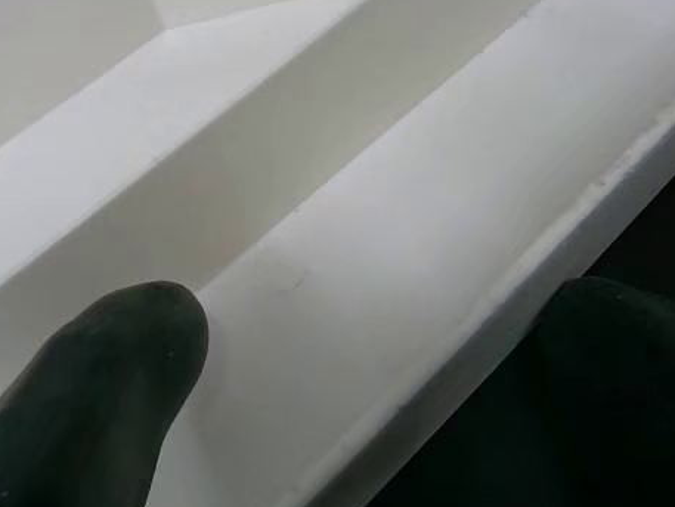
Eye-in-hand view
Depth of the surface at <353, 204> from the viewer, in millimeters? Roughly 128 millimeters.
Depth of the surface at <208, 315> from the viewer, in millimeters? Roughly 117 millimeters.
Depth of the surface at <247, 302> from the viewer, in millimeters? Roughly 118 millimeters.
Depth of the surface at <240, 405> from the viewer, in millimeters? Roughly 104 millimeters.
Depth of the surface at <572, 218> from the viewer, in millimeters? Roughly 87 millimeters.
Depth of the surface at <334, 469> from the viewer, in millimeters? Roughly 70 millimeters.
